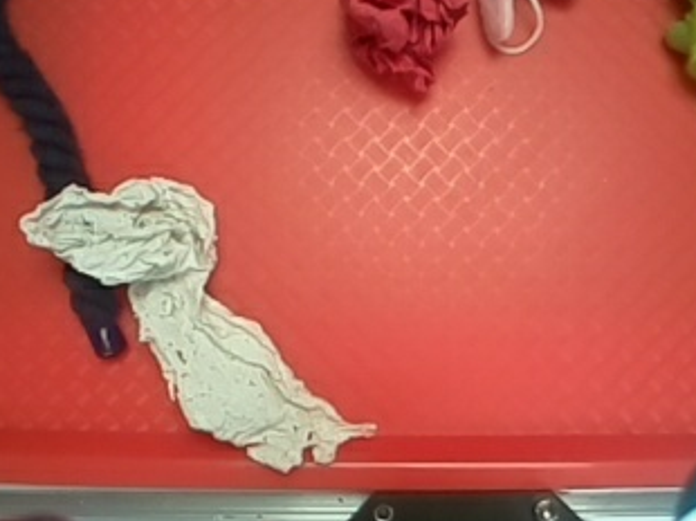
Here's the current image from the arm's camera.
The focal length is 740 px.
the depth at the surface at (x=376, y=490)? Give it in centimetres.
26.9 centimetres
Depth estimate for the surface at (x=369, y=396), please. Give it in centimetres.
28.2 centimetres
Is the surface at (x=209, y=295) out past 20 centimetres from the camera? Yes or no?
yes
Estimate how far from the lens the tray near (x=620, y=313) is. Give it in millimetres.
280 millimetres
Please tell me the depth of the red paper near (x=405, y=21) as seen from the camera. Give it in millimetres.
260 millimetres
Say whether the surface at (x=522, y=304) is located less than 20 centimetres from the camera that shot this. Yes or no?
no
